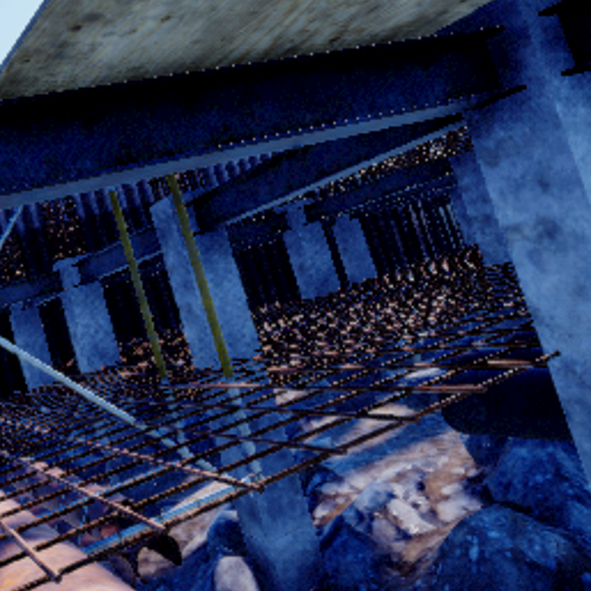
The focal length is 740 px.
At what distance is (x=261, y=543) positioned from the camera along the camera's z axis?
28.6 ft

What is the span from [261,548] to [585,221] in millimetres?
5859

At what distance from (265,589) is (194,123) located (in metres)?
6.97

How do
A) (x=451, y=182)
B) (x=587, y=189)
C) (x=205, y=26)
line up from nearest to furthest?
(x=205, y=26)
(x=587, y=189)
(x=451, y=182)

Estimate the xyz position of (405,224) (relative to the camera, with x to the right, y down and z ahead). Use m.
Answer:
(4.07, -3.00, 29.90)

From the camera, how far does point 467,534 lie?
25.9 feet

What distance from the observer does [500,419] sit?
811 cm

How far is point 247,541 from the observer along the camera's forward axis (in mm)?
9026

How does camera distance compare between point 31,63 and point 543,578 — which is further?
point 543,578

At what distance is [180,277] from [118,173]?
5.70 m

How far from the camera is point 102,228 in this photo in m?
22.9

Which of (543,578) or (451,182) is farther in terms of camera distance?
(451,182)

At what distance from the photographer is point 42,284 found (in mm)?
12580

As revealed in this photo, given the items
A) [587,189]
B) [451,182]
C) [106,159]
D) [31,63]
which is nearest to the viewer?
[31,63]

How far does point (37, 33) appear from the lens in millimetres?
2174

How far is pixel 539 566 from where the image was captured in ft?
24.8

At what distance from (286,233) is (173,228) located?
7328 millimetres

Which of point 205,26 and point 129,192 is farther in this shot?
point 129,192

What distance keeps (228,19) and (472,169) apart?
29.9 feet

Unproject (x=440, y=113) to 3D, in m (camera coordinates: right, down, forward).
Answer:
(0.78, -1.05, 4.24)

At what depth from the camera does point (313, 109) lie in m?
3.68

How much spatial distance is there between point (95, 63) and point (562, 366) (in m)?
3.31

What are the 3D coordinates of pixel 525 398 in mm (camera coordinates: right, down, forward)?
(2126, 924, 7805)
